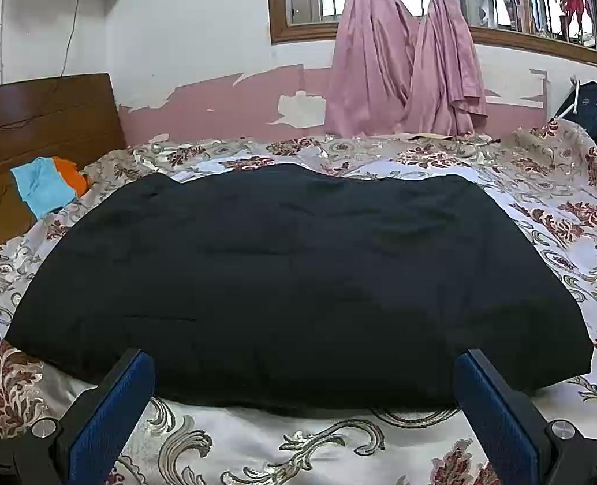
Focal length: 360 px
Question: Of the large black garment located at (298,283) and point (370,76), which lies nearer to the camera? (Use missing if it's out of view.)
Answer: The large black garment located at (298,283).

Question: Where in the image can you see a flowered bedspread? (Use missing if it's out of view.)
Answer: (293,474)

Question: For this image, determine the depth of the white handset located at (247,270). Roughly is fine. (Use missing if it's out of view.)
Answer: missing

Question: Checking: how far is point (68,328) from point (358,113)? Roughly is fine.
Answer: Approx. 139 centimeters.

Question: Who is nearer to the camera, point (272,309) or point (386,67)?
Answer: Point (272,309).

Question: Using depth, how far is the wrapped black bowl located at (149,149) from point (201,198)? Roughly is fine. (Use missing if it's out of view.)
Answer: missing

